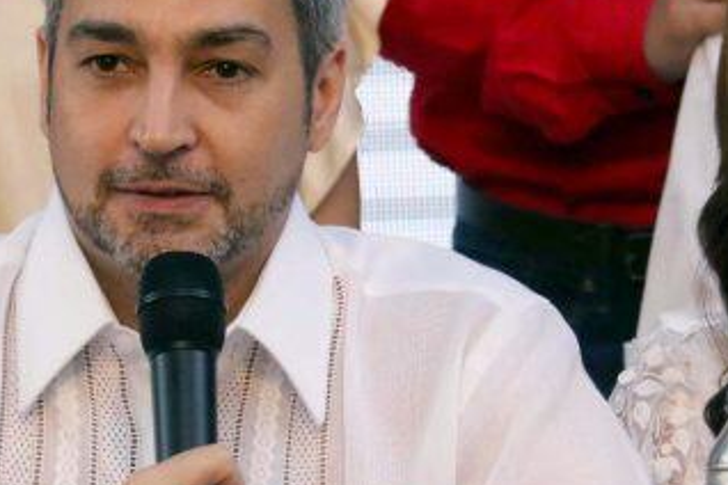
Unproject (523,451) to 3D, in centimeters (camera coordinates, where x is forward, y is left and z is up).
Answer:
(529, -14, -19)

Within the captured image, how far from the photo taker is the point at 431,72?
7.15m

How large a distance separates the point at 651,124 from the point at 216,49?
1812 millimetres

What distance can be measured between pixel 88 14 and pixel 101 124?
12cm

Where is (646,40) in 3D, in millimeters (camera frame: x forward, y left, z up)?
(6739, -324, 232)

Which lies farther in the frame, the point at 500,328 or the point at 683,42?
the point at 683,42

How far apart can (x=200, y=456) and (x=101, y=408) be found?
0.96 meters

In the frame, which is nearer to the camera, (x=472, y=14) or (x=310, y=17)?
(x=310, y=17)

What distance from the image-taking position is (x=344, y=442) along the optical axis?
17.5ft

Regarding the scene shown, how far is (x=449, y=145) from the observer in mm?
7246

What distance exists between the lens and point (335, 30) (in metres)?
5.66

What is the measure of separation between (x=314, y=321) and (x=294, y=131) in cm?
18

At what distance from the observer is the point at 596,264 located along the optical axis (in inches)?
277

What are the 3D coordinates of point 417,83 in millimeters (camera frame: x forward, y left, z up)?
(7397, -68, 200)

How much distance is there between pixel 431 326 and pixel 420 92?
190 cm

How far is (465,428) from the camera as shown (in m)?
5.36

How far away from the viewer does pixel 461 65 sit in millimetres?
7060

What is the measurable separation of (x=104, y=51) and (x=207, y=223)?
0.19 meters

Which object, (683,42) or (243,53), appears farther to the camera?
(683,42)

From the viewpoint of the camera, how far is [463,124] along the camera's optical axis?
7227mm

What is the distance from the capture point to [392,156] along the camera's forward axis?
8.87 m
